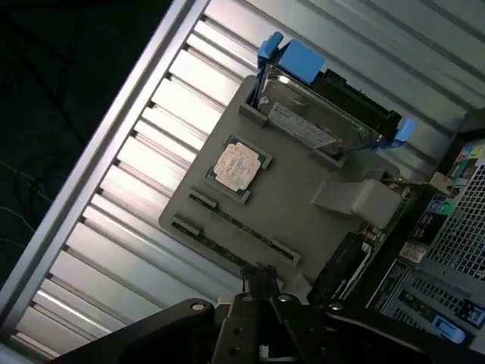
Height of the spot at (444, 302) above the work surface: 98 millimetres
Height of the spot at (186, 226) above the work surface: 31 millimetres
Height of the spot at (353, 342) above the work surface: 263 millimetres
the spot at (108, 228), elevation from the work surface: 0 millimetres
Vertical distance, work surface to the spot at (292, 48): 158 millimetres
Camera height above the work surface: 355 millimetres
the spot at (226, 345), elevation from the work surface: 280 millimetres
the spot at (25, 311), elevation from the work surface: 0 millimetres
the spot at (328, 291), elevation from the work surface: 69 millimetres
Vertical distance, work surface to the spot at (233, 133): 19 millimetres
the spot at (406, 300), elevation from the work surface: 44 millimetres
